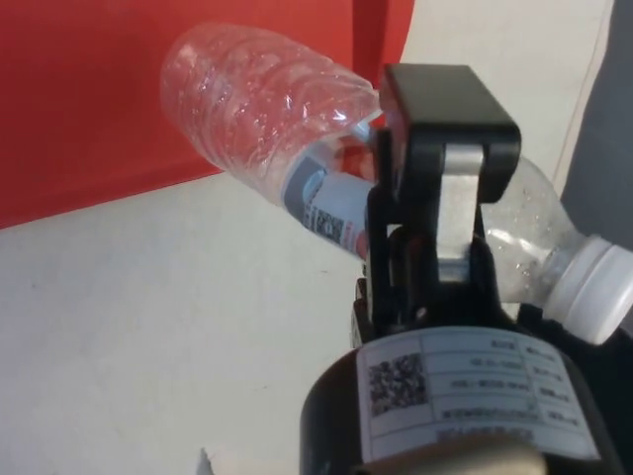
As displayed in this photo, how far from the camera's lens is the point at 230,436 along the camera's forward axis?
68.7cm

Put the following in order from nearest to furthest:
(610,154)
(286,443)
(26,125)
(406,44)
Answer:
1. (26,125)
2. (406,44)
3. (286,443)
4. (610,154)

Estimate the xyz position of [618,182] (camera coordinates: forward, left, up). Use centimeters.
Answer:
(149.8, -74.1, 16.2)

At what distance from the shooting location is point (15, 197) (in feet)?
1.365

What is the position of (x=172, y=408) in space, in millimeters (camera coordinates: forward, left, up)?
(618, 149, -164)

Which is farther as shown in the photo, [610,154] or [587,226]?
[587,226]

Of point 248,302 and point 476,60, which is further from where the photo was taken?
point 248,302

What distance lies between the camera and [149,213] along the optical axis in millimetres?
470

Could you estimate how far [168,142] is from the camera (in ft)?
1.434

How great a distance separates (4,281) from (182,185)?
0.150 m

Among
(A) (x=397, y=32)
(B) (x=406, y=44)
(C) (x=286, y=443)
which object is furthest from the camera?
(C) (x=286, y=443)

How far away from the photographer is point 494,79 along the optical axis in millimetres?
531

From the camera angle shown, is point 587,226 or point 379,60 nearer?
point 379,60

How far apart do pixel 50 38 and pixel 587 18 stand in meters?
0.436

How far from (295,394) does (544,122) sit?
15.48 inches

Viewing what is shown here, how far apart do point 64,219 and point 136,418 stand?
0.248 metres

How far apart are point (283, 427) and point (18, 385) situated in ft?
1.014

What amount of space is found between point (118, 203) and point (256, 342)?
8.74 inches

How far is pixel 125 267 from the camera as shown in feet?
1.612

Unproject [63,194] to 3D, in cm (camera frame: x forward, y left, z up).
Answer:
(42.6, 17.9, 3.8)

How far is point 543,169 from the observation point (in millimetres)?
630

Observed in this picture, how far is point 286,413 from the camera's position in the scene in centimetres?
70.5

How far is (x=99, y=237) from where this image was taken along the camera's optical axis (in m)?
0.465
